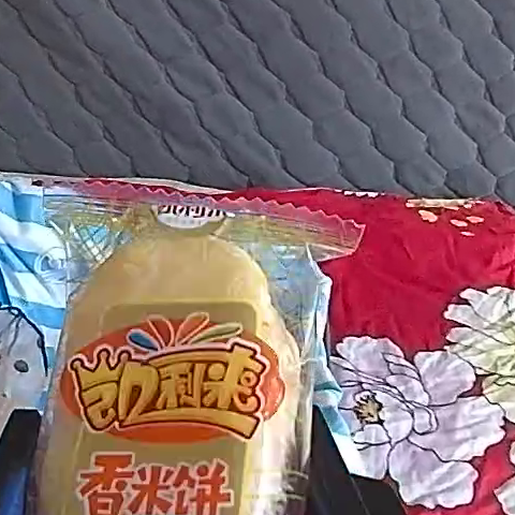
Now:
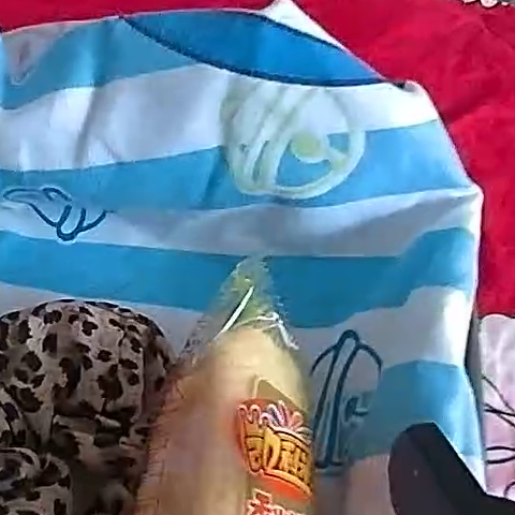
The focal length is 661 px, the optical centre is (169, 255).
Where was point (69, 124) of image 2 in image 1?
hidden
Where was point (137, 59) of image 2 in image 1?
hidden
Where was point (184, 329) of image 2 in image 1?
hidden
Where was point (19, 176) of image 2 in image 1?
hidden
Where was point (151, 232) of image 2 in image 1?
hidden
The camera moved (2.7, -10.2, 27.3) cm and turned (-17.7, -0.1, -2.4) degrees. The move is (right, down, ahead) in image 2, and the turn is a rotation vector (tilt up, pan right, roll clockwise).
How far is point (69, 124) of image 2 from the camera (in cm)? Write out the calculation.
Match in image 1: hidden, so can't triangulate
Depth: about 18.1 cm
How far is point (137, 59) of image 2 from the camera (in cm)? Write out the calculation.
Match in image 1: hidden, so can't triangulate
Depth: about 17.2 cm
